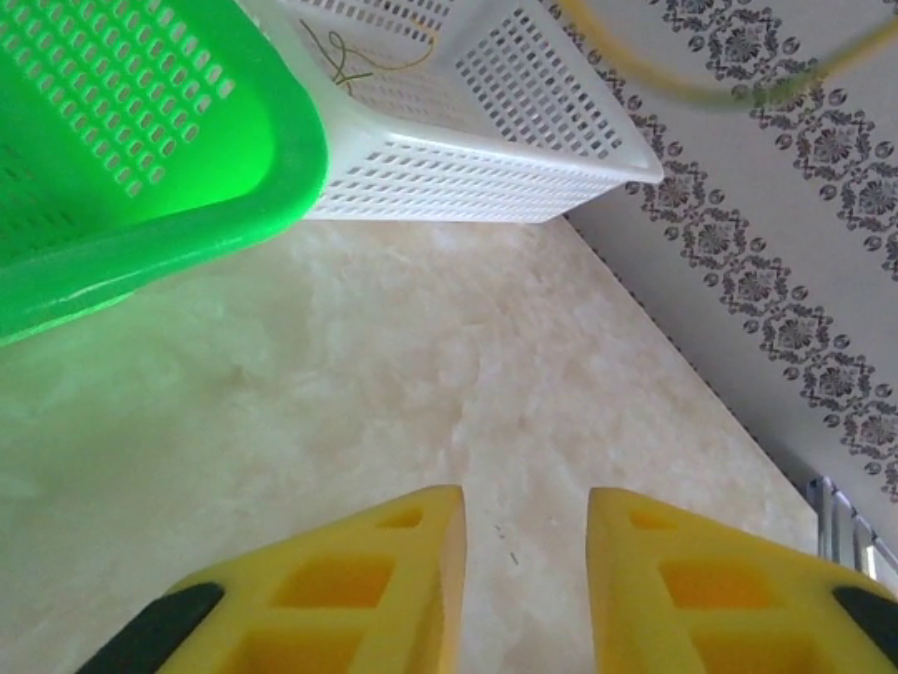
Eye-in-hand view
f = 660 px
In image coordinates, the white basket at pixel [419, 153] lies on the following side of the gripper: left.
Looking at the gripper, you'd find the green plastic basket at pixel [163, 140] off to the left in this shot.
